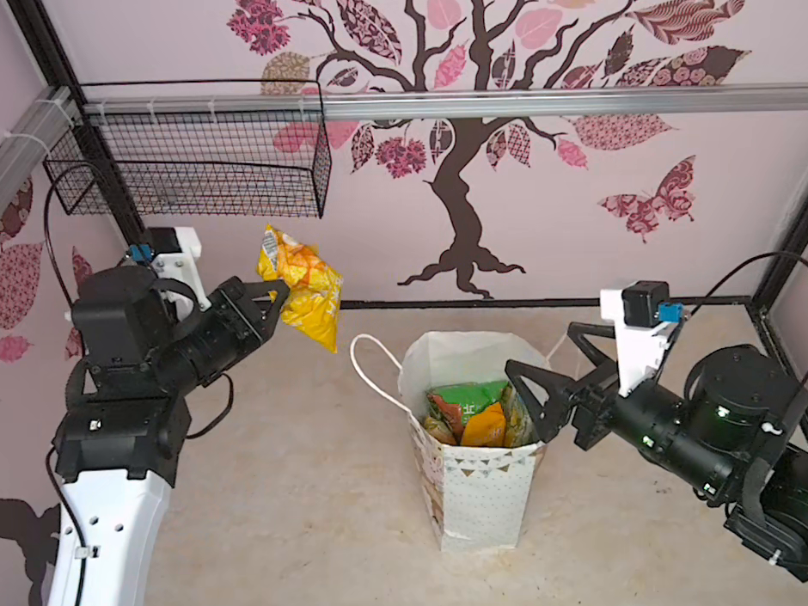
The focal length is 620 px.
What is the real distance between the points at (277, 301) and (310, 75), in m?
0.45
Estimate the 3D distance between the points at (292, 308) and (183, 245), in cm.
11.9
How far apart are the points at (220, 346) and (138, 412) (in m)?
0.12
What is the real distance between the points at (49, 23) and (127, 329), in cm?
64.7
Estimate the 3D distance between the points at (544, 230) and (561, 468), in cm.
44.9
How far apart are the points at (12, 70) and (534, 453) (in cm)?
85.2
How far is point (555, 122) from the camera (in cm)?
99.9
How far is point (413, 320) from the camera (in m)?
1.22
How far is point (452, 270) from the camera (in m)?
1.23
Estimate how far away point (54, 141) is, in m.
0.86
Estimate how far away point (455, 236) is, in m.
1.18
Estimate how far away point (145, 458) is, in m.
0.46
